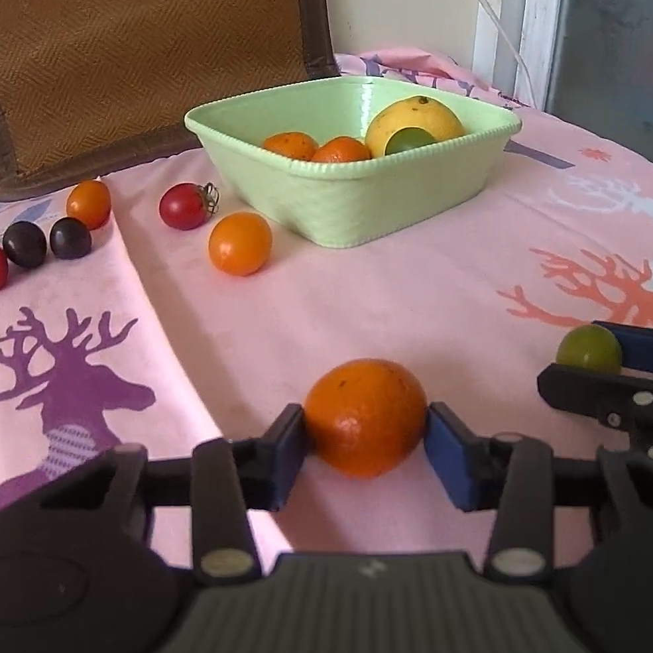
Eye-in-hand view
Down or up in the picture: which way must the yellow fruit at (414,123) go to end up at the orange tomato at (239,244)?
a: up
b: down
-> b: down
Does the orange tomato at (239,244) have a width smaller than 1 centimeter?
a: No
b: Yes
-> a: No
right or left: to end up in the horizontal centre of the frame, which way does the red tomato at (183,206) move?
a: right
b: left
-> a: right
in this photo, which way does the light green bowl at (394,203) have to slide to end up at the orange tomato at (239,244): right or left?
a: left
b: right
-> a: left
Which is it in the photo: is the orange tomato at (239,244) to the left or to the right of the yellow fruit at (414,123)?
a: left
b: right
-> a: left
